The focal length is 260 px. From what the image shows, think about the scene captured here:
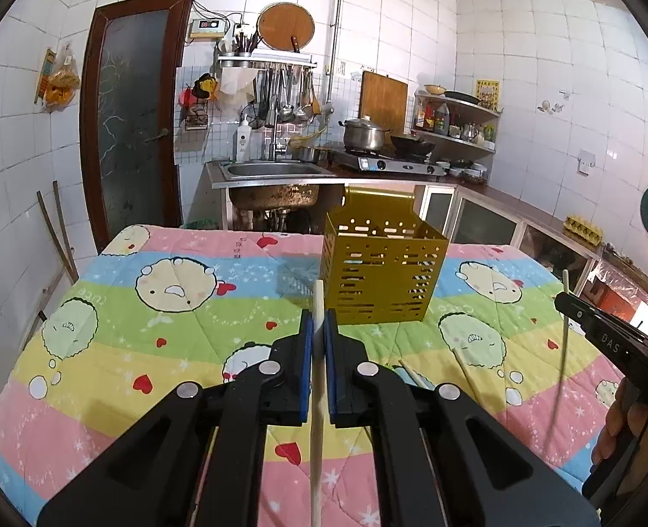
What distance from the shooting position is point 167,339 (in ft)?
0.873

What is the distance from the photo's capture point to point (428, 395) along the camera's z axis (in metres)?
0.067

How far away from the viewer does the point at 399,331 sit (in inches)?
13.31

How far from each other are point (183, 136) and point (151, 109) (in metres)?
0.274

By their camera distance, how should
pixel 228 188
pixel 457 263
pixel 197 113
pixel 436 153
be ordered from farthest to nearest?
pixel 436 153 > pixel 197 113 > pixel 228 188 > pixel 457 263

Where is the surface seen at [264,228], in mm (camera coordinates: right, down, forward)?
(-354, -210, 1537)

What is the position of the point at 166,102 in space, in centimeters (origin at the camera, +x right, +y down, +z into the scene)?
(-87.1, -88.3, 106.0)

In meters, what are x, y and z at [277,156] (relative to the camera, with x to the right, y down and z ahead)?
(-0.278, -0.636, 1.470)

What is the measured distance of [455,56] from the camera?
1.660 m

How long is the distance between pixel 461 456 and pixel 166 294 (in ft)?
1.282

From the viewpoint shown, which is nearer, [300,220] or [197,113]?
[197,113]

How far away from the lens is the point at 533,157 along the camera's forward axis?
4.589 feet

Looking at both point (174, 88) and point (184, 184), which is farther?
point (184, 184)

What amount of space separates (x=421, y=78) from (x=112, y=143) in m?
2.271

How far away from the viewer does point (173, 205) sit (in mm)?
1377

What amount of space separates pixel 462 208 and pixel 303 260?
1522mm

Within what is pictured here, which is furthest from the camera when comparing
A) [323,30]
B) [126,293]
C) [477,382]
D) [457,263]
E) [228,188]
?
[323,30]

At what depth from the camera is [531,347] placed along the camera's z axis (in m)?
0.300

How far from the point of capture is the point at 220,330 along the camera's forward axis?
301mm

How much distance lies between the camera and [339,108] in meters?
1.520

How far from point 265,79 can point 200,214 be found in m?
0.905

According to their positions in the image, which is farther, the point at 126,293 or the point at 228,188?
the point at 228,188

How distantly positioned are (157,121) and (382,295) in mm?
1508
